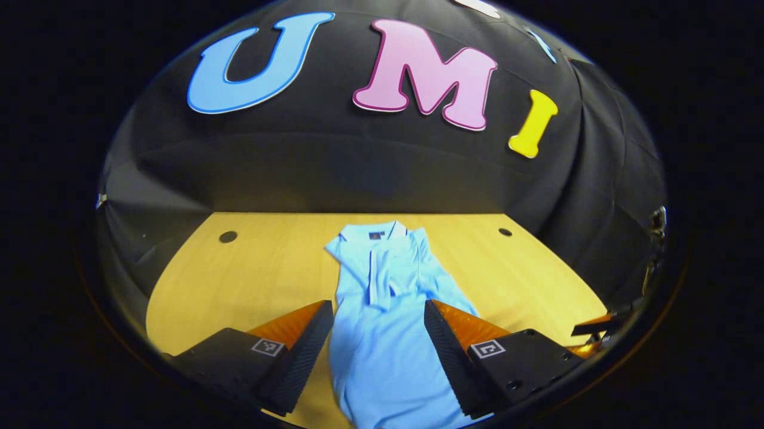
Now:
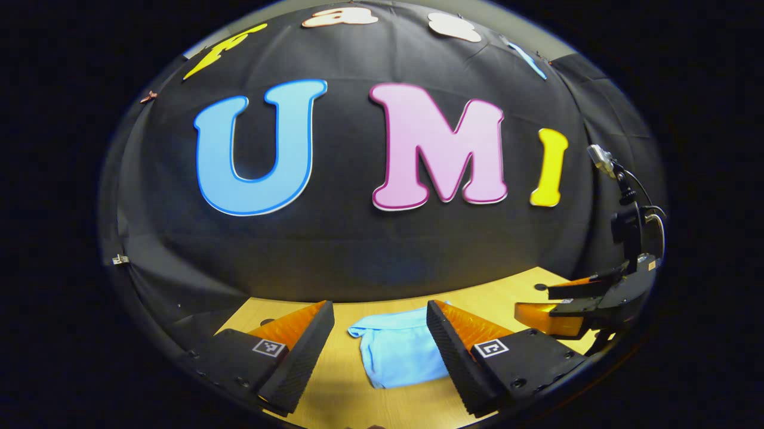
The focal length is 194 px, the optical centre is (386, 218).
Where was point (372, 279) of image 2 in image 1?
[337, 186]
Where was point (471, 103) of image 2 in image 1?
[467, 49]
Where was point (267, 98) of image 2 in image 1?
[277, 25]
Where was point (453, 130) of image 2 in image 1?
[444, 61]
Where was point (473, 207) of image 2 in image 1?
[451, 127]
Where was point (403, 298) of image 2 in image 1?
[369, 212]
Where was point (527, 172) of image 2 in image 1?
[510, 119]
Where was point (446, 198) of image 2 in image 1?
[425, 110]
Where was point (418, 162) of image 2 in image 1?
[403, 76]
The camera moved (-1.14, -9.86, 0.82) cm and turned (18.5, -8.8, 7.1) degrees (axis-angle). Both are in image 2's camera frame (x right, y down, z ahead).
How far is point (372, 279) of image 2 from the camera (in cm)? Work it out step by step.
Match in image 1: (337, 186)
Lens distortion: too large to triangulate
Depth ≈ 45.1 cm
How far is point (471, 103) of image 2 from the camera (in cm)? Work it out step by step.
Match in image 1: (467, 49)
Lens distortion: too large to triangulate
Depth ≈ 35.1 cm
